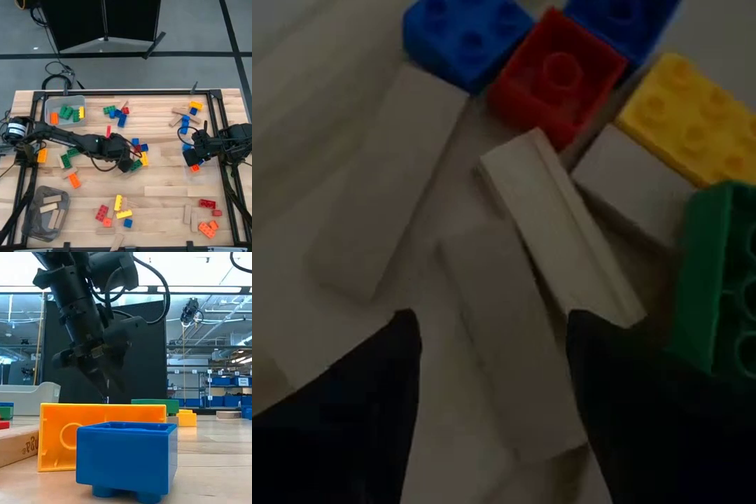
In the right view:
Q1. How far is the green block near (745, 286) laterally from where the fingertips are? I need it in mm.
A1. Right: 74 millimetres

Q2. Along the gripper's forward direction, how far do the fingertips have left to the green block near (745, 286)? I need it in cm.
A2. Approx. 2.4 centimetres

